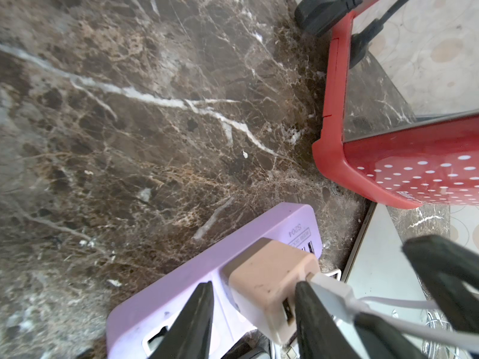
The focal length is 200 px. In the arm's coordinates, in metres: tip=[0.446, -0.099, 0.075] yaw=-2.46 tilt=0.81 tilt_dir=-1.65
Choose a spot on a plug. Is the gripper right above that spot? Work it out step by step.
Plug: at (261, 275)
Where the gripper would land: (251, 292)
Gap right in the picture ≈ 0.007 m
Gap up in the picture ≈ 0.006 m
Picture right, in the arm's axes = (cos(yaw), sin(yaw)) = (cos(-2.46), sin(-2.46)) = (-0.777, -0.630)
Picture up, in the arm's axes = (-sin(yaw), cos(yaw)) = (0.630, -0.777)
Move = gap right × picture right + gap up × picture up = 0.007 × (-0.777, -0.630) + 0.006 × (0.630, -0.777) = (-0.002, -0.009) m
Goal = tip + move = (0.446, -0.099) + (-0.002, -0.009) = (0.444, -0.108) m
Distance to move = √((-0.002)² + (-0.009)²) = 0.009 m
Lined up (within 0.02 m)? 0.009 < 0.02, so yes
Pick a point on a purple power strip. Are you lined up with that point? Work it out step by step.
Purple power strip: at (147, 313)
Where the gripper would land: (251, 292)
Gap right in the picture ≈ -0.039 m
Gap up in the picture ≈ -0.013 m
Picture right, in the arm's axes = (cos(yaw), sin(yaw)) = (cos(-2.46), sin(-2.46)) = (-0.777, -0.630)
Picture up, in the arm's axes = (-sin(yaw), cos(yaw)) = (0.630, -0.777)
Move = gap right × picture right + gap up × picture up = -0.039 × (-0.777, -0.630) + (-0.013) × (0.630, -0.777) = (0.022, 0.035) m
Goal = tip + move = (0.446, -0.099) + (0.022, 0.035) = (0.468, -0.064) m
Distance to move = √(0.022² + 0.035²) = 0.041 m
Lined up (within 0.02 m)? 0.041 ≥ 0.02, so no
